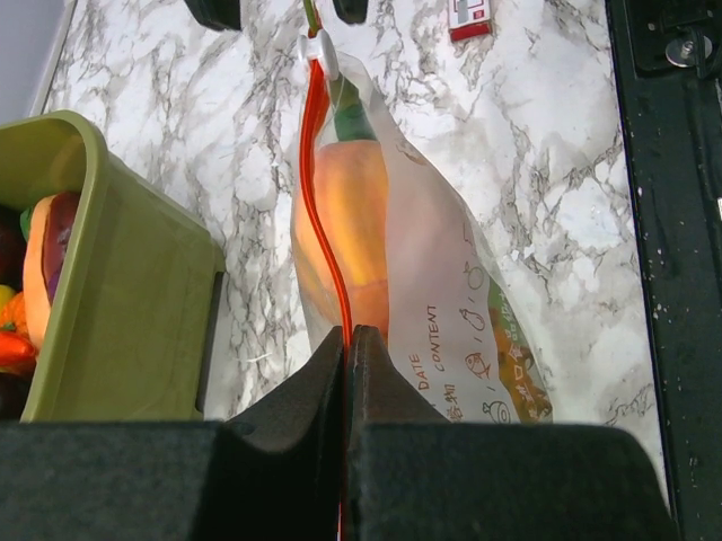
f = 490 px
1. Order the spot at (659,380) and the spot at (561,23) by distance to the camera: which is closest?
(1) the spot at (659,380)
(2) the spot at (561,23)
1
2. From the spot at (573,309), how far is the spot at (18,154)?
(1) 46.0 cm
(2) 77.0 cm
1
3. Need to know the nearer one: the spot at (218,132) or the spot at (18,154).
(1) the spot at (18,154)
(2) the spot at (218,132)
1
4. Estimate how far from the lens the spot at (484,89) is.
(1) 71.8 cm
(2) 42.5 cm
2
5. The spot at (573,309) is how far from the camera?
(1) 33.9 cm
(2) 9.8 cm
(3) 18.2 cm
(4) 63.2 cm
1
